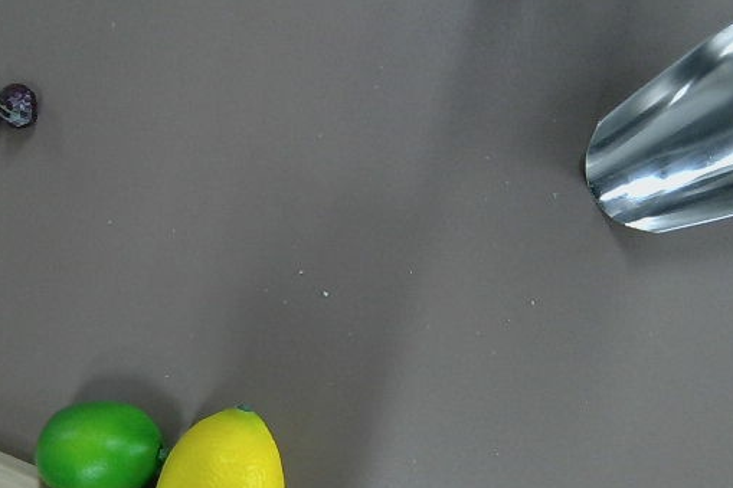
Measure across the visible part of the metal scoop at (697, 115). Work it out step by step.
Real size ≈ 8.8 cm
Endpoints: (683, 57), (723, 218)
Size in pixels = √((723 - 683)² + (218 - 57)²) = 166 px
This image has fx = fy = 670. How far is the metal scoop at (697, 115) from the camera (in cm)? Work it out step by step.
Depth = focal length · real size / size in pixels = 670 · 8.8 / 166 = 35.5 cm
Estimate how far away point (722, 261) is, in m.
0.37
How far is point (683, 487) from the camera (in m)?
0.36
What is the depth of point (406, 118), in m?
0.39
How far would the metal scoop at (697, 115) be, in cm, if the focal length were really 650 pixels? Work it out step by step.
Depth = focal length · real size / size in pixels = 650 · 8.8 / 166 = 34.5 cm
